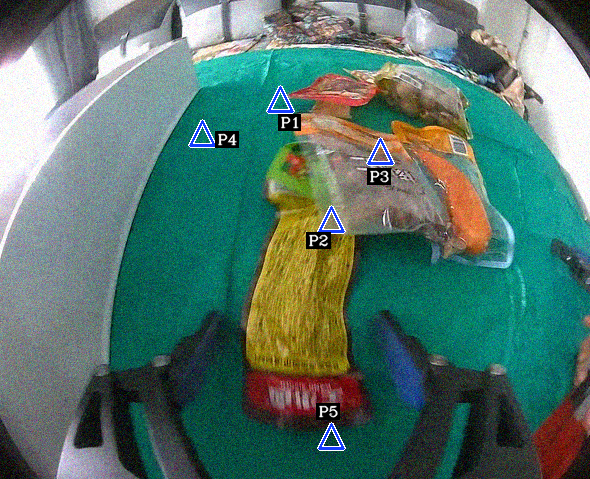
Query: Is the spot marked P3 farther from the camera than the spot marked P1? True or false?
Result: false
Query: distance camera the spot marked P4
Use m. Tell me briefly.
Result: About 0.194 m from the camera.
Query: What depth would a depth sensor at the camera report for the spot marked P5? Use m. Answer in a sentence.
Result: Its depth is about 0.089 m.
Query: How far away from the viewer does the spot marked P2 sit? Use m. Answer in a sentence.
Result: The depth is 0.115 m.
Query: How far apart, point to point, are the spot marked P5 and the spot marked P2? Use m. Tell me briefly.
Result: ~0.116 m
